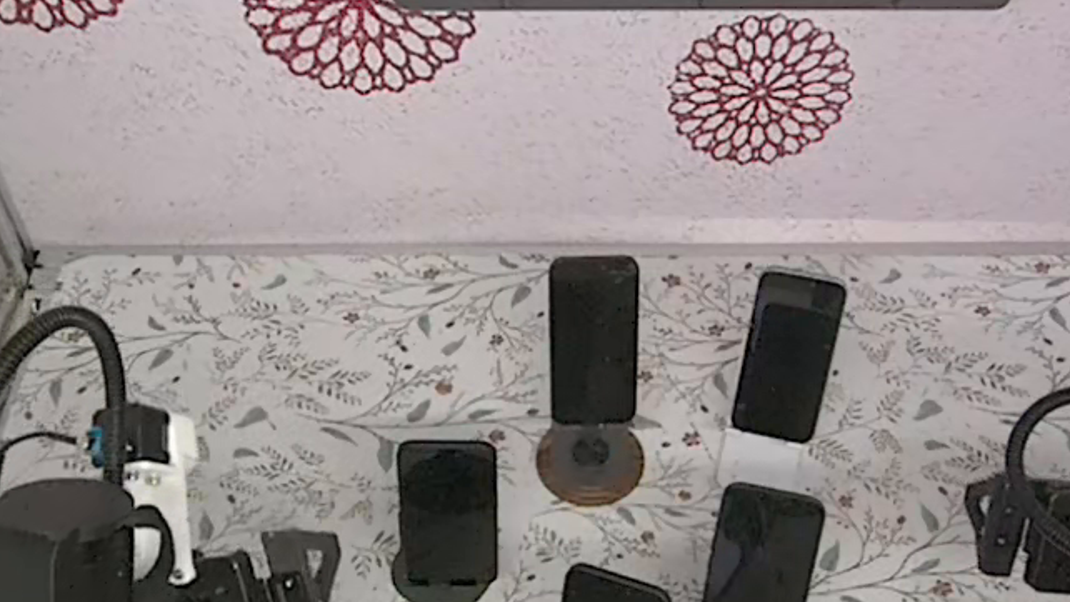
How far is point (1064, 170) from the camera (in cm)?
123.2
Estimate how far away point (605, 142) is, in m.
1.195
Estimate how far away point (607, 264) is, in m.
0.965
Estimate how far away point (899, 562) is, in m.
1.021
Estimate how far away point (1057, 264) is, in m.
1.238
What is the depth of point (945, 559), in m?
1.022
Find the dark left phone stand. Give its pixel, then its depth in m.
(437, 581), 0.962 m
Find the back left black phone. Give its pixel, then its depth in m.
(594, 322), 0.994 m
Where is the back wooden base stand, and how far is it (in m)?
(584, 464), 1.074 m
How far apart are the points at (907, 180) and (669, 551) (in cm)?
47.6
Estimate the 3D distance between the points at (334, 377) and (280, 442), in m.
0.085
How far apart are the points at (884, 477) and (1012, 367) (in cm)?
18.7
